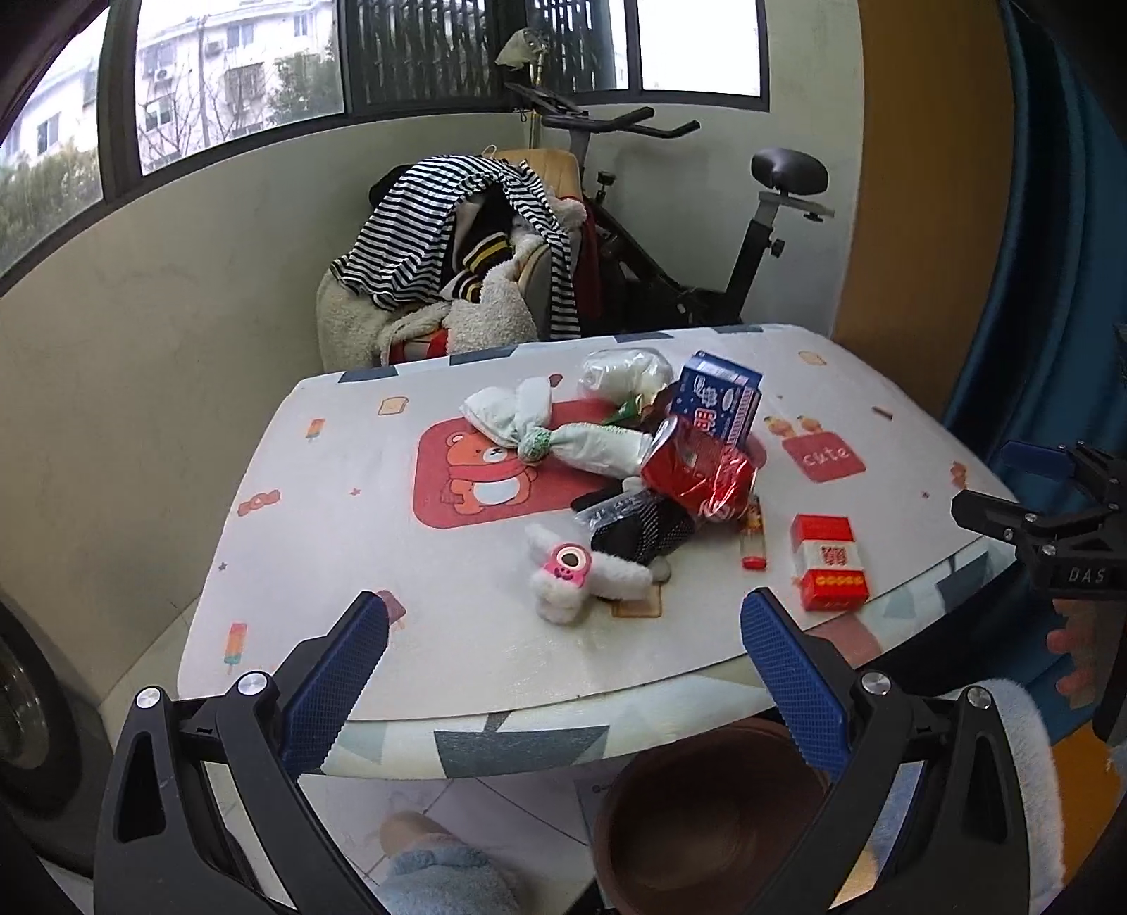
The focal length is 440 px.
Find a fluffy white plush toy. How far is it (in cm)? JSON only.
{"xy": [573, 573], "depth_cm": 30.7}
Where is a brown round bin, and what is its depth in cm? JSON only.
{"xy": [698, 821], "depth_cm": 45.0}
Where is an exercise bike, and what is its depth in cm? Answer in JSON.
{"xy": [800, 176], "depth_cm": 74.4}
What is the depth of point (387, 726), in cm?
25.3
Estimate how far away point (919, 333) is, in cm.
57.4
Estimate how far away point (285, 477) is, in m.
0.46
